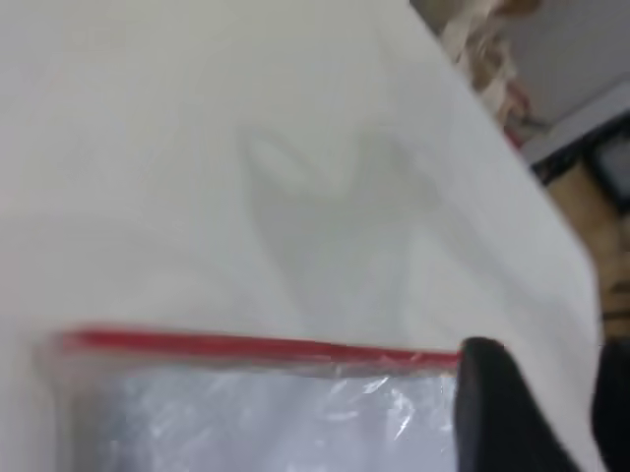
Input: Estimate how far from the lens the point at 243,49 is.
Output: Approx. 13.2 inches.
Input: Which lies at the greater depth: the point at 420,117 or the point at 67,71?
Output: The point at 420,117.
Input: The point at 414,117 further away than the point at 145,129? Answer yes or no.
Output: Yes.
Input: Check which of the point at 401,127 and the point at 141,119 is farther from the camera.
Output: The point at 401,127.
